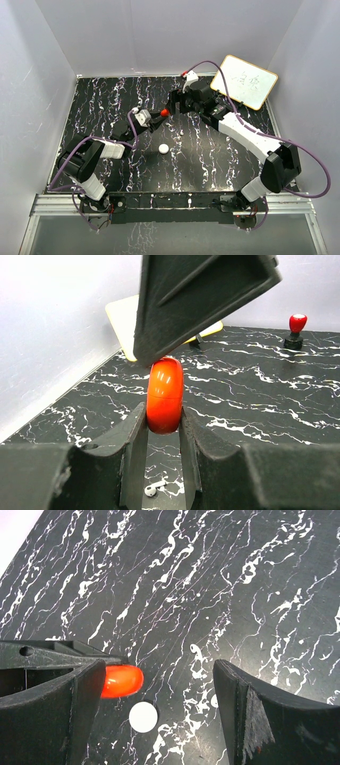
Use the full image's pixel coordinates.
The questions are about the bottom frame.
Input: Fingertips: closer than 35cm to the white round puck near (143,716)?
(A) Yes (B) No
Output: (A)
